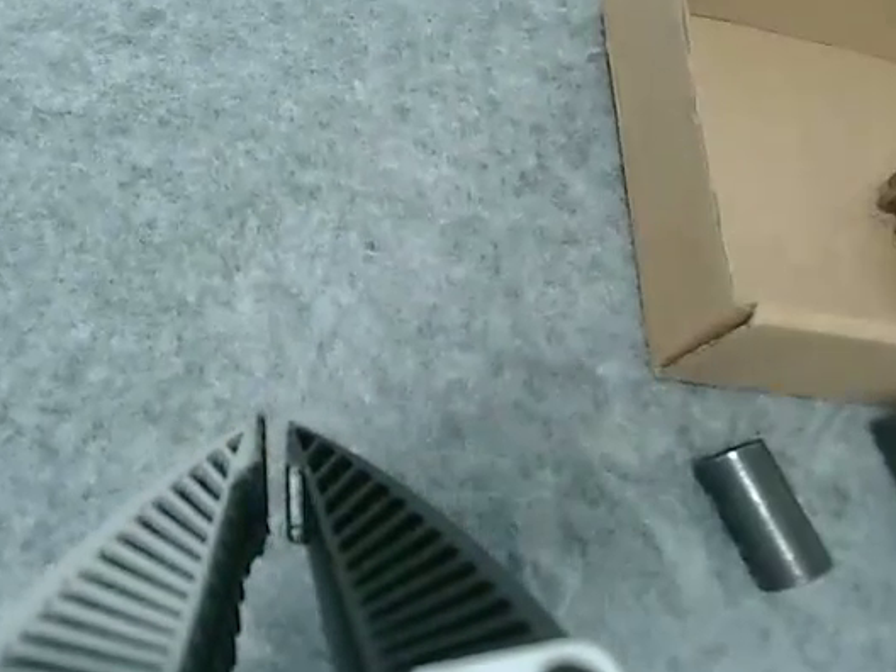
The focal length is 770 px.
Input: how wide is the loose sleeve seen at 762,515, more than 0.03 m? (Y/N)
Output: N.
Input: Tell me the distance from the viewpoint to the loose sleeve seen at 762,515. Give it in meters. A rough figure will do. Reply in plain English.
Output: The loose sleeve seen at 762,515 sits about 0.18 m away.
